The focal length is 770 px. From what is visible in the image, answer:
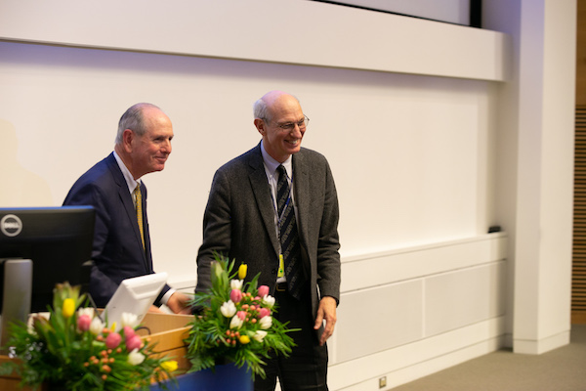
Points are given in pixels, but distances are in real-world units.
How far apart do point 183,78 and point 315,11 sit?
49.3 inches

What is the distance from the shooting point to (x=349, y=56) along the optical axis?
5.64 meters

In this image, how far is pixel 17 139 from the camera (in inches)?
155

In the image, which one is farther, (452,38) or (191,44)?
(452,38)

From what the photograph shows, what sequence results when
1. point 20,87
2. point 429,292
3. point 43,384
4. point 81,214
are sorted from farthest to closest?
1. point 429,292
2. point 20,87
3. point 81,214
4. point 43,384

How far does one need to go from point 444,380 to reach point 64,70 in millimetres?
3870

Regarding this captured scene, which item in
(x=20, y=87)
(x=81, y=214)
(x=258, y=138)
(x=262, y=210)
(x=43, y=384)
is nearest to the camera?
(x=43, y=384)

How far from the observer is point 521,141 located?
6949 millimetres

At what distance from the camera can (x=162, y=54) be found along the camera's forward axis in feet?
14.9

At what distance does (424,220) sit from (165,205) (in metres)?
2.75

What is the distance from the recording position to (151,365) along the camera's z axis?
2070 millimetres

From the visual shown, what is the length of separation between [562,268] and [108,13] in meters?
4.98

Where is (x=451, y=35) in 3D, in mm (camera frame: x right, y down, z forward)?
(1354, -1362, 6547)

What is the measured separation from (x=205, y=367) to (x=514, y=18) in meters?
5.56

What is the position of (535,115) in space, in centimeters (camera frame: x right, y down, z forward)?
(217, -71, 687)

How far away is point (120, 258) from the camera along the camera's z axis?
9.91ft

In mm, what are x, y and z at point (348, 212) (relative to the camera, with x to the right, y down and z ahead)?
(422, 131, 5875)

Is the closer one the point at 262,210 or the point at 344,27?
the point at 262,210

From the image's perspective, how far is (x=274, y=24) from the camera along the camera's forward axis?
509 centimetres

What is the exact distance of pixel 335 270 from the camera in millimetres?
3477

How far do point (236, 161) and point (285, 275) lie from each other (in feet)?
1.77

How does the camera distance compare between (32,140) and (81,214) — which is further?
(32,140)

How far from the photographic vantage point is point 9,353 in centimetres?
225
